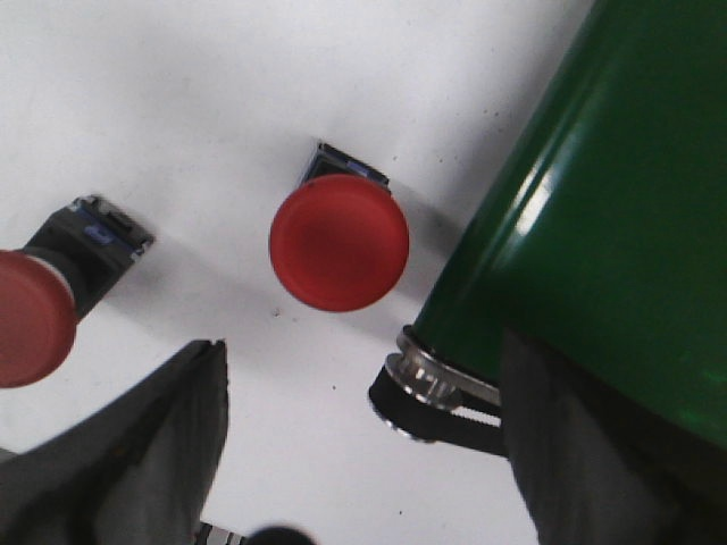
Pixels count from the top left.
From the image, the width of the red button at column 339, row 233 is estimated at 4 cm.
